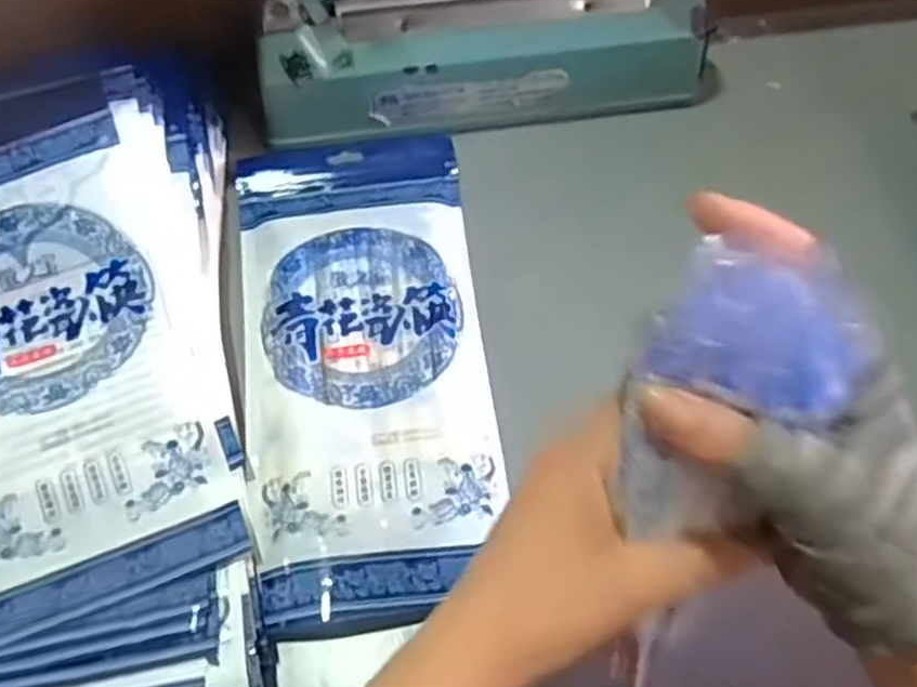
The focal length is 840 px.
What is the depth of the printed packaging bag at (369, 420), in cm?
49.9
